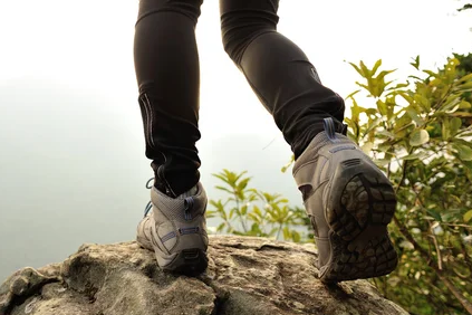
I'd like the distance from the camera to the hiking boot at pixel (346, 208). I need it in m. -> Somewhere near 0.552 meters.
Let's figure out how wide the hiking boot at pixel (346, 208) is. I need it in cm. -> roughly 11.4 centimeters
